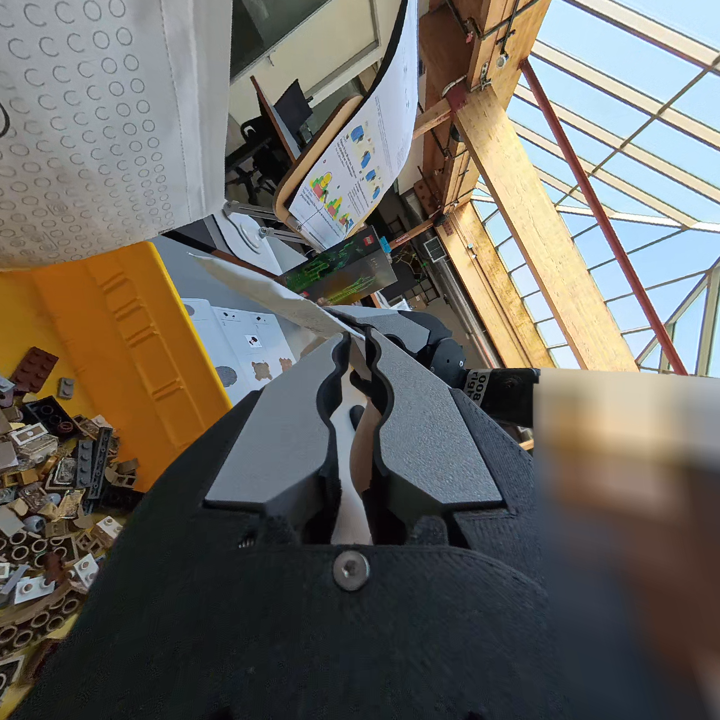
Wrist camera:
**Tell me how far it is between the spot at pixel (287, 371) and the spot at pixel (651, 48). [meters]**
roughly 5.968 meters

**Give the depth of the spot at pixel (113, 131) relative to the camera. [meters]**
The depth is 0.145 meters.

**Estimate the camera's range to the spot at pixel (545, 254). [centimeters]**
Maybe 434.9 centimeters.

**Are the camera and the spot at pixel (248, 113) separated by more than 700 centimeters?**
No.

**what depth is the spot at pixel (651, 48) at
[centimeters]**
347.3 centimeters, roughly.

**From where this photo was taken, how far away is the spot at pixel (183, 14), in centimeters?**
Maybe 12.3 centimeters.

